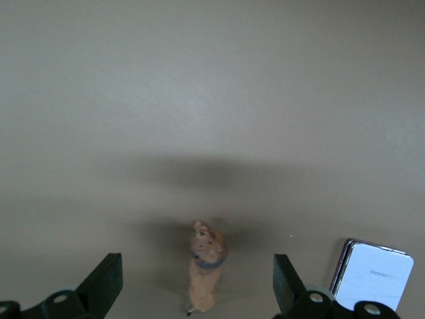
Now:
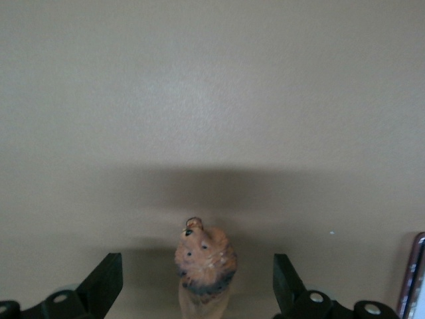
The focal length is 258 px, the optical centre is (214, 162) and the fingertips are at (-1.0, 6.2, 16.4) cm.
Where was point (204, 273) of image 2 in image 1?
[209, 257]
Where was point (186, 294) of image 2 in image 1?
[196, 269]
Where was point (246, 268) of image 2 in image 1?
[232, 256]
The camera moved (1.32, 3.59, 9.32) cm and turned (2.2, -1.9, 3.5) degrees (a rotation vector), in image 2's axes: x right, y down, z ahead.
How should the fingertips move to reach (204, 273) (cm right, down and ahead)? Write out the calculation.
In image 1: (209, 257)
Lens distortion: small
With the camera's turn undone = (209, 257) rotated by (-2.2, 1.9, -3.5) degrees = (224, 268)
Disparity in x = 224 − 204 = 20 px
Pixels from centre = 224 − 214 = 10 px
Depth = (focal length × move right − pixels from centre × move ahead) / disparity = (258 × 1.32 − 10 × 9.32) / 20 = (340.56 − 93.2) / 20 = 247.36 / 20 = 12.4 cm
Right of the camera = (x − centre x) × depth / focal length = (204 − 214) × 12.4 / 258 = -0.5 cm
Down from the camera = (y − centre y) × depth / focal length = (273 − 162) × 12.4 / 258 = 5.3 cm
From the fingertips = (right, down, depth) − fingertips = (-0.5, 5.3, 12.4) − (-1.0, 6.2, 16.4) = (0.5, -0.9, -4.0) cm
Would closing now pinch that exact spot? maybe
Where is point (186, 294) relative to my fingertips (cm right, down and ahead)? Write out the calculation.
In image 1: (196, 269)
Lens distortion: small
With the camera's turn undone = (196, 269) rotated by (-2.2, 1.9, -3.5) degrees = (211, 281)
Disparity in x = 211 − 186 = 25 px
Pixels from centre = 211 − 214 = -3 px
Depth = (focal length × move right − pixels from centre × move ahead) / disparity = (258 × 1.32 − (-3) × 9.32) / 25 = (340.56 − (-27.96)) / 25 = 368.52 / 25 = 14.7 cm
Right of the camera = (x − centre x) × depth / focal length = (186 − 214) × 14.7 / 258 = -1.6 cm
Down from the camera = (y − centre y) × depth / focal length = (294 − 162) × 14.7 / 258 = 7.5 cm
From the fingertips = (right, down, depth) − fingertips = (-1.6, 7.5, 14.7) − (-1.0, 6.2, 16.4) = (-0.6, 1.3, -1.7) cm
Would closing now pinch that exact spot? maybe
